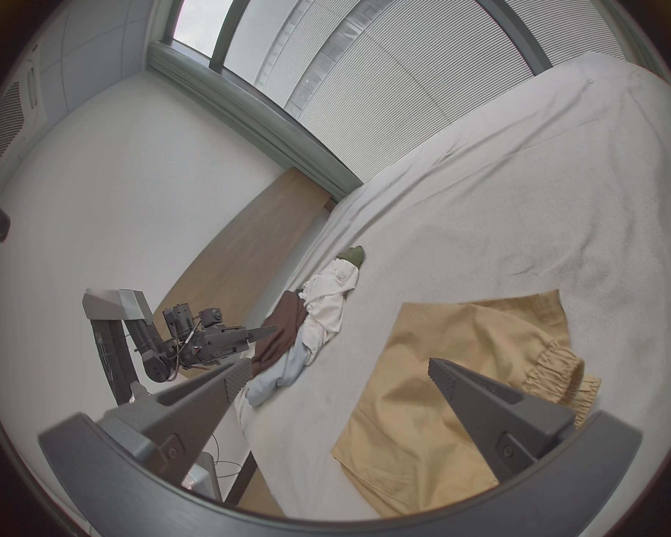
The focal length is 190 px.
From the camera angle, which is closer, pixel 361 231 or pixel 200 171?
pixel 361 231

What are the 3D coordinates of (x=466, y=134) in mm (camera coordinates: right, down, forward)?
(473, -485, 504)

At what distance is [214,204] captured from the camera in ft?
3.27

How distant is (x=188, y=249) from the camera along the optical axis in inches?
33.89

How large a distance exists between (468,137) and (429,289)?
0.59m

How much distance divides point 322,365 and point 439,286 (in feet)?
0.94

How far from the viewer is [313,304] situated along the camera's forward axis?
50.4 cm

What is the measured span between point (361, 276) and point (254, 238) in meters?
0.80

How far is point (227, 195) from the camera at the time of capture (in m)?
1.05

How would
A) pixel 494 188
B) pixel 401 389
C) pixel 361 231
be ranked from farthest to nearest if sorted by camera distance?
1. pixel 361 231
2. pixel 494 188
3. pixel 401 389

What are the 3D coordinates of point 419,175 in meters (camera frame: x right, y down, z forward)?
(0.292, -0.321, 0.580)

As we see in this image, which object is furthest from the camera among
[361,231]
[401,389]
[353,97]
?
[353,97]

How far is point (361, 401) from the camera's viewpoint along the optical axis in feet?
0.70

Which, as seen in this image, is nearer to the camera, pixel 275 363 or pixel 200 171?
pixel 275 363

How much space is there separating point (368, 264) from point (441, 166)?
15.74 inches

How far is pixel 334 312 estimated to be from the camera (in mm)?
445

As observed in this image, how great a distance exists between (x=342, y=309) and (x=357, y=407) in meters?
0.26

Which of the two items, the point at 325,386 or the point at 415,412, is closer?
the point at 415,412

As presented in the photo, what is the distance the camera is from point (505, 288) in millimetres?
183

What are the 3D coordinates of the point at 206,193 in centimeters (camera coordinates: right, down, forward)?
(-79.4, -45.7, 97.9)

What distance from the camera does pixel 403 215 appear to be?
509mm

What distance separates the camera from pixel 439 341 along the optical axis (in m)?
0.19

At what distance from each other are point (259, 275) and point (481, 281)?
100.5 centimetres
